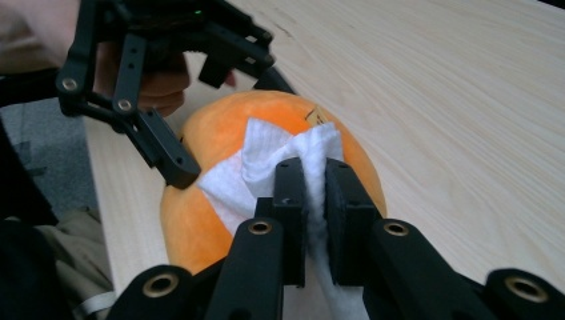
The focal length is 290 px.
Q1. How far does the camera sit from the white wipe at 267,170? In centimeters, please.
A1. About 9.9 cm.

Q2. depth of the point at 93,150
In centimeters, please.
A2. Roughly 26.9 cm from the viewpoint.

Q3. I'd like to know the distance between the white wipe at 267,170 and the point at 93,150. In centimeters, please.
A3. Roughly 24.1 cm in a straight line.

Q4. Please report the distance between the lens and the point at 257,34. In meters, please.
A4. 0.197 m, roughly.

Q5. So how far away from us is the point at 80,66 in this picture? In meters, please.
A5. Approximately 0.133 m.

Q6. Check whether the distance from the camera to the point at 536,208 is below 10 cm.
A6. no

